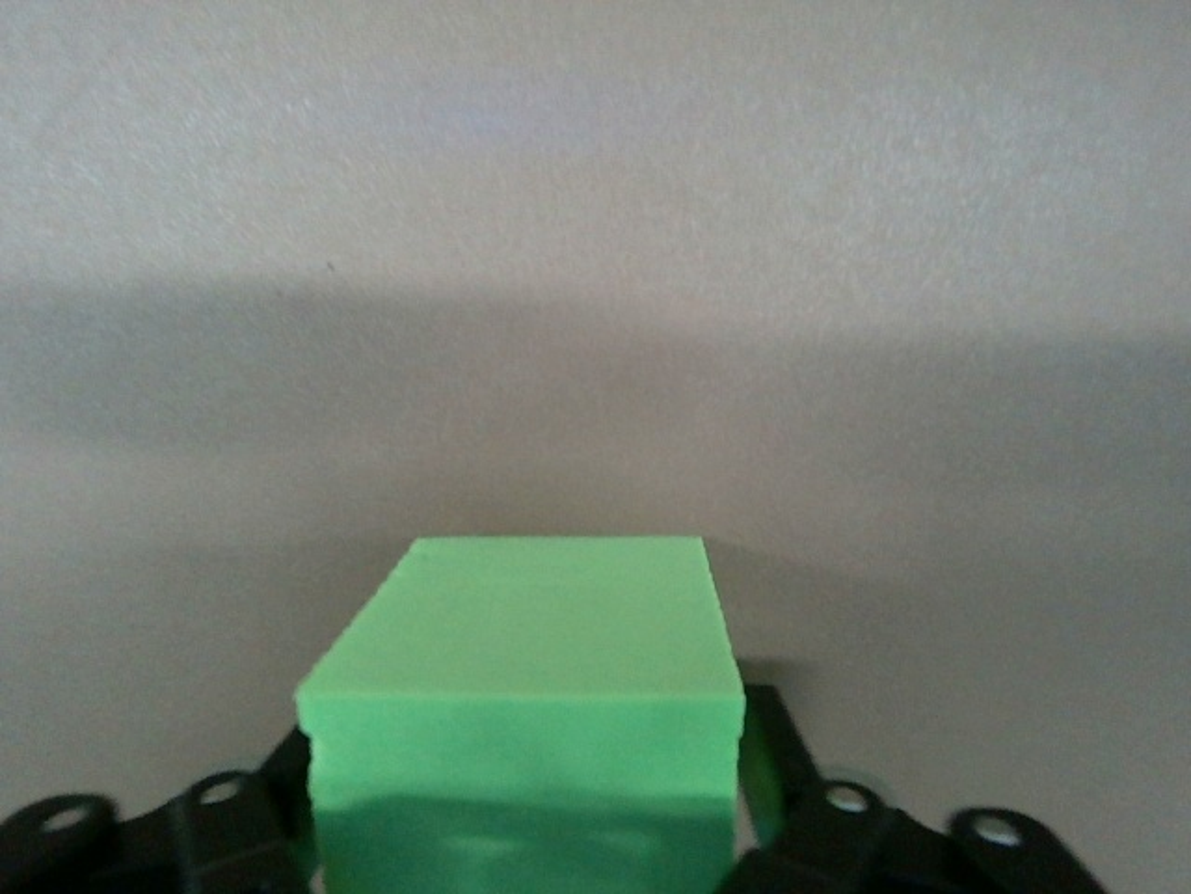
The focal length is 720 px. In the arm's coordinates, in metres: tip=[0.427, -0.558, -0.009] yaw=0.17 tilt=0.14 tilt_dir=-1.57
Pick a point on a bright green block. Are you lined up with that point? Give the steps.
Bright green block: pixel (531, 624)
Where the gripper would land: (556, 727)
Offset right in the picture ≈ 0.001 m
Offset up in the picture ≈ 0.047 m
Picture right, in the arm's axes = (cos(yaw), sin(yaw)) = (cos(0.17), sin(0.17)) = (0.986, 0.169)
Picture up, in the arm's axes = (-sin(yaw), cos(yaw)) = (-0.169, 0.986)
Move = offset right × picture right + offset up × picture up = 0.001 × (0.986, 0.169) + 0.047 × (-0.169, 0.986) = (-0.007, 0.047) m
Target = tip + move = (0.427, -0.558) + (-0.007, 0.047) = (0.420, -0.511) m
Distance to move = √((-0.007)² + 0.047²) = 0.048 m
Lined up (within 0.02 m)? 0.048 ≥ 0.02, so no
